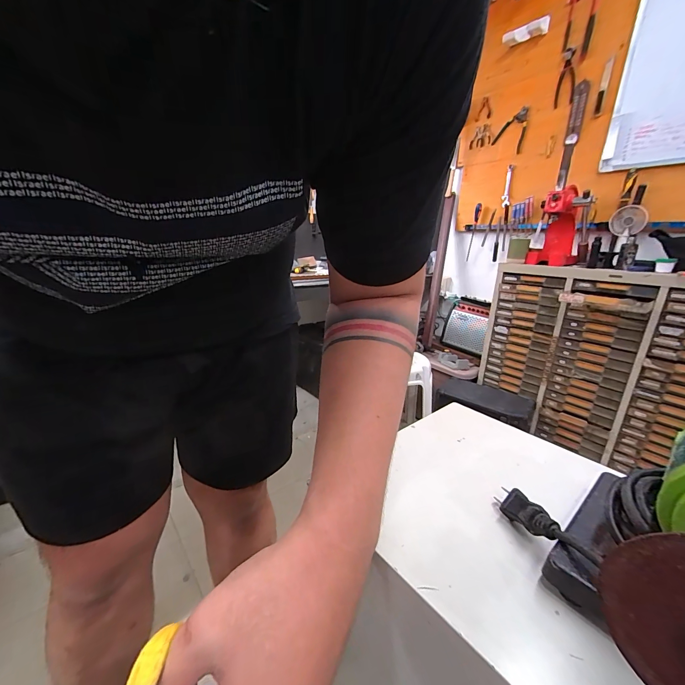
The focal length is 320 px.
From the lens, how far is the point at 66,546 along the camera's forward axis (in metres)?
0.380

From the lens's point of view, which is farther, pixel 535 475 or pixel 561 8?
pixel 561 8

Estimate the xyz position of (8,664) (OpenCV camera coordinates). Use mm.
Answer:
(-796, 768, 755)

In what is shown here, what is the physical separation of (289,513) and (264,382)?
0.818m

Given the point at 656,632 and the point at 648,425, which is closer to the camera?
the point at 656,632

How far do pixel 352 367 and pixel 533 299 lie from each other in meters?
1.315

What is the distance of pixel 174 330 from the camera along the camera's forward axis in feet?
1.223

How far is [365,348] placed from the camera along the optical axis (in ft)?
0.944

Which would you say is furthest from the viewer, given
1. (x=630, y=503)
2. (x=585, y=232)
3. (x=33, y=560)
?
(x=585, y=232)

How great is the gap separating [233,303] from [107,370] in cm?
15.1

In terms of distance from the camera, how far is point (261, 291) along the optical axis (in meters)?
0.412

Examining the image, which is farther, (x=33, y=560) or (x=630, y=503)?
(x=33, y=560)

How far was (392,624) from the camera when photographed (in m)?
0.244

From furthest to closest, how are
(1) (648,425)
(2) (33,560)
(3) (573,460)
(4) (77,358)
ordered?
1. (1) (648,425)
2. (2) (33,560)
3. (3) (573,460)
4. (4) (77,358)

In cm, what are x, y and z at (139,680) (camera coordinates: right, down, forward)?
(-10.1, 16.8, 15.8)

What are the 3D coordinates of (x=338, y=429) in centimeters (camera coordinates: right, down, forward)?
(-0.3, 6.9, 25.0)

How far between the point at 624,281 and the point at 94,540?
151.6cm

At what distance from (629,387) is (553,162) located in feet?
3.407

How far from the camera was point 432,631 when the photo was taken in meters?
0.212

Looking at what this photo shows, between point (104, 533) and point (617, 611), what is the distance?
502mm

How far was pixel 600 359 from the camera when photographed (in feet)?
3.773

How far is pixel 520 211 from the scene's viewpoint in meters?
1.561

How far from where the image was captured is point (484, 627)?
0.651 ft
